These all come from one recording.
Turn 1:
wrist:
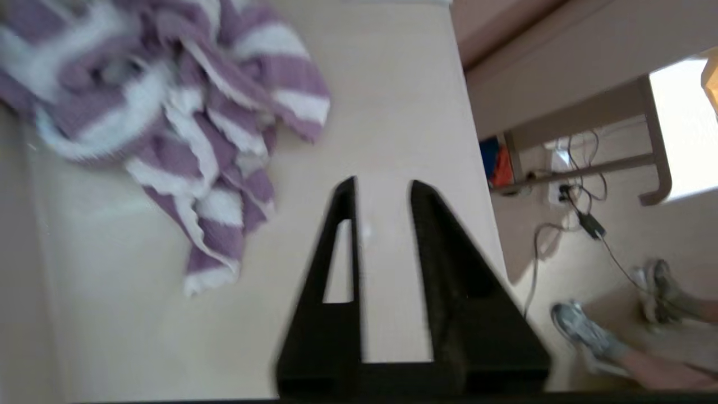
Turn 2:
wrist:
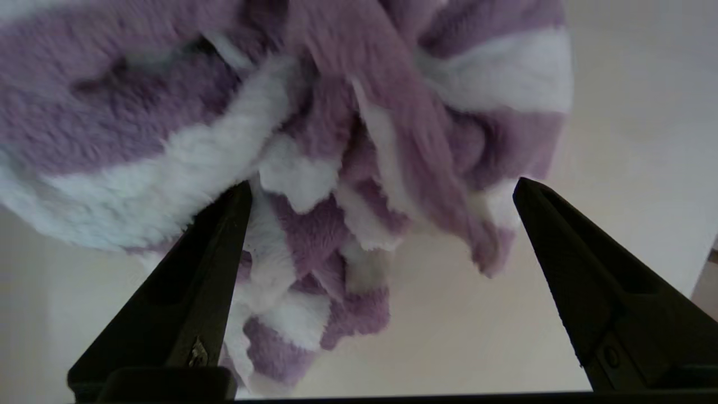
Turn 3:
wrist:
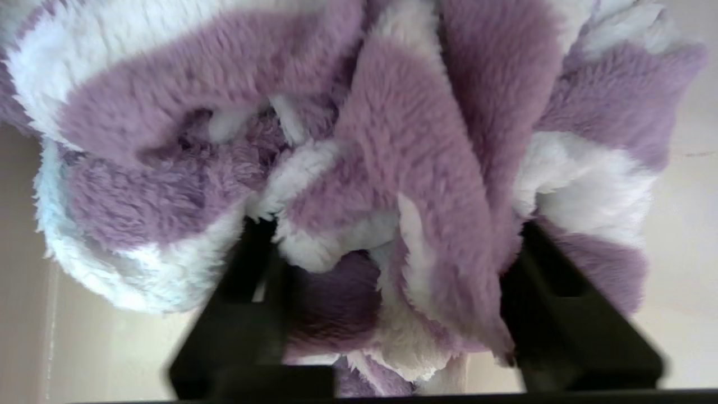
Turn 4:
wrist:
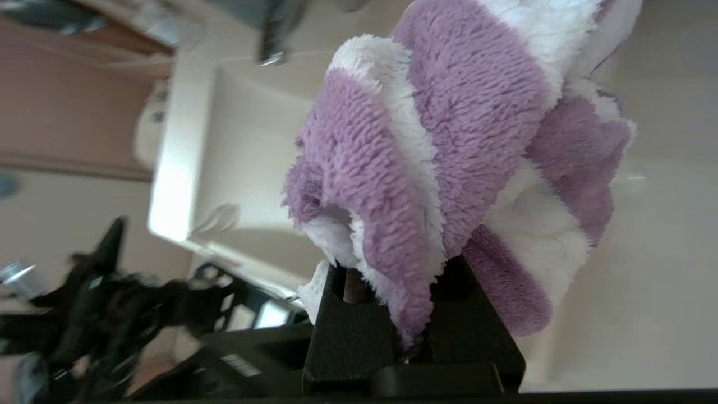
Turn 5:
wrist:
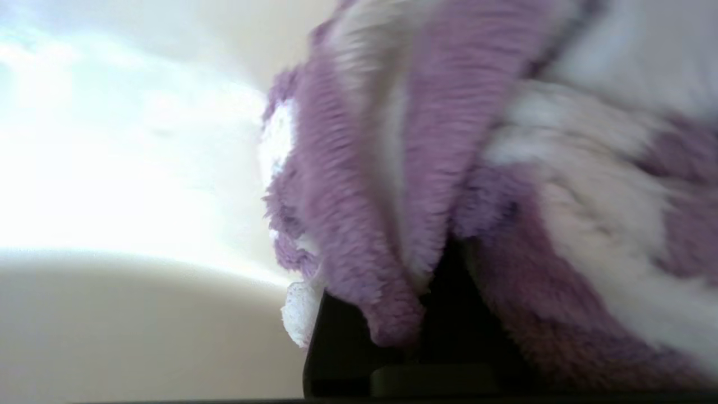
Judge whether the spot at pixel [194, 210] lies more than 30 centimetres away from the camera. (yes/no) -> no
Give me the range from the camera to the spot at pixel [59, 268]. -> approx. 17.9 centimetres
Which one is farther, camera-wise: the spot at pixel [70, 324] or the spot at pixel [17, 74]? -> the spot at pixel [70, 324]
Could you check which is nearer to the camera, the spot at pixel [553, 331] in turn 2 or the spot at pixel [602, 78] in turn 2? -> the spot at pixel [602, 78] in turn 2
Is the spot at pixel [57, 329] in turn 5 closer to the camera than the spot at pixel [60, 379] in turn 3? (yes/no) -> no
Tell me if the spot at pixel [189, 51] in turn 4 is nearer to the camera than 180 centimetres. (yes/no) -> yes
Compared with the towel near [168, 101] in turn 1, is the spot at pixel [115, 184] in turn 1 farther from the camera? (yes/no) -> yes
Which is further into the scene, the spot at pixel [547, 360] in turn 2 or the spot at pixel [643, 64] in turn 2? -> the spot at pixel [547, 360] in turn 2
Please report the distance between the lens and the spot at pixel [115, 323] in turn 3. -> approx. 13.6 centimetres
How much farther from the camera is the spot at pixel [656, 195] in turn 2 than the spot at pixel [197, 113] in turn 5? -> 3.9 centimetres
